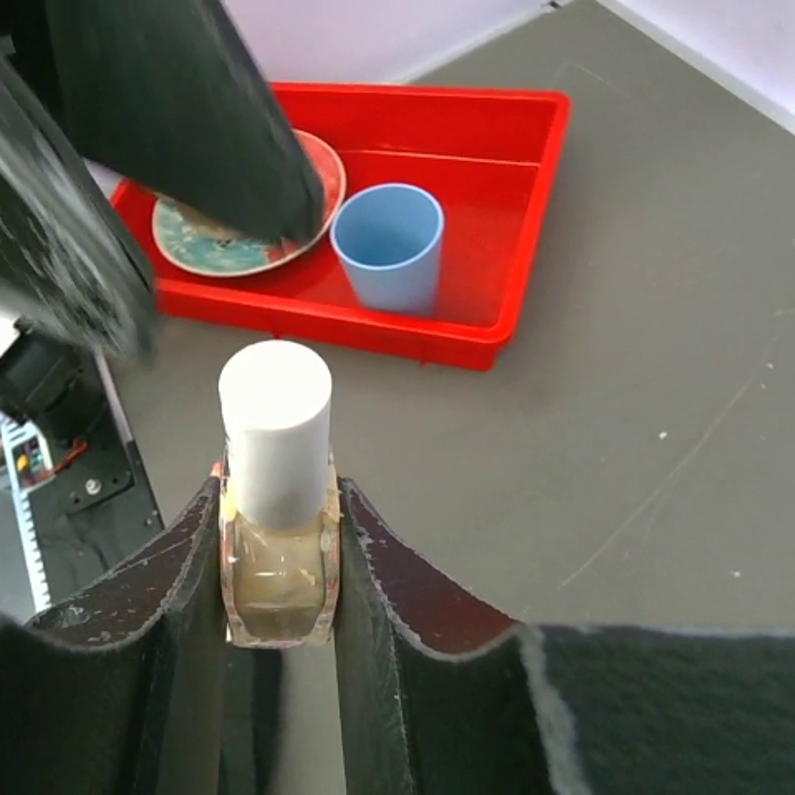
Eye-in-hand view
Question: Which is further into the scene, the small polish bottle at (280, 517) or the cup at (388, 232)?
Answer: the cup

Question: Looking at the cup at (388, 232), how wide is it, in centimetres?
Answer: ~8.8cm

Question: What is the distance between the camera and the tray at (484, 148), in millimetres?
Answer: ~678mm

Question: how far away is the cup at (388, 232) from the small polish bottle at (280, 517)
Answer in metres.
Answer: ~0.487m

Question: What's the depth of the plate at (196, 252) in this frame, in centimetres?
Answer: ~69.8cm

